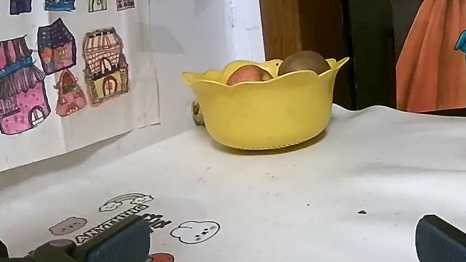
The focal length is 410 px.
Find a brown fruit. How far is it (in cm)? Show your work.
Pixel: (306, 59)
Edges: (281, 63), (327, 62)
Size in pixels = √((327 − 281)² + (63 − 62)²) = 46 px
Physical size ≈ 5.7 cm
Depth = focal length × physical size ÷ size in pixels = 410 × 5.7 ÷ 46 = 50.8 cm
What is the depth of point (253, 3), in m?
0.786
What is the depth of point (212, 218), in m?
0.361
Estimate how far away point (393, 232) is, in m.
0.306
